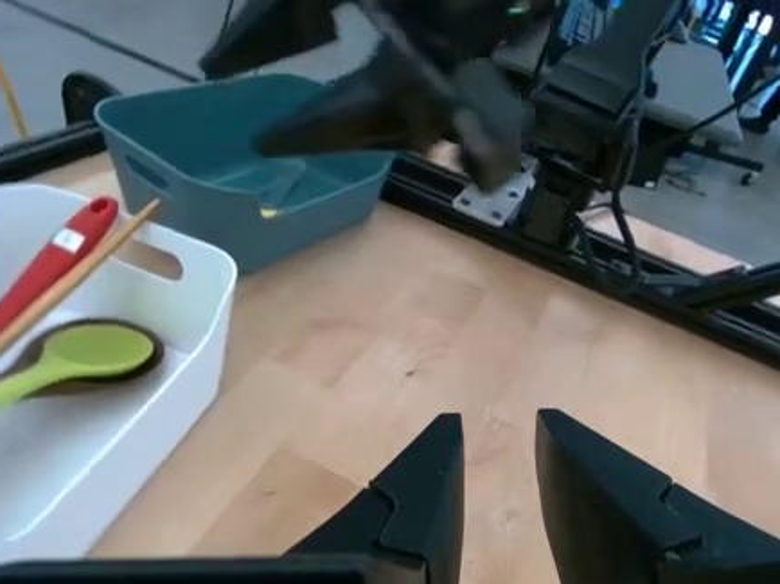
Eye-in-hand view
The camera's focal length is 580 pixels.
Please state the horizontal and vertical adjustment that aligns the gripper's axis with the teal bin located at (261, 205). 5.0 inches to the left; 0.1 inches up
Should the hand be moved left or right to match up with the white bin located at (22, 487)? Left
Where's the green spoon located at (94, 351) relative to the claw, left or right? Left
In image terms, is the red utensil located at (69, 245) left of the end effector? Yes
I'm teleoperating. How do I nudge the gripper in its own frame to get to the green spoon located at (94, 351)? 7.4 inches to the left; 2.2 inches down; 7.0 inches forward
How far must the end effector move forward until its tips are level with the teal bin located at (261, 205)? ~11.3 inches
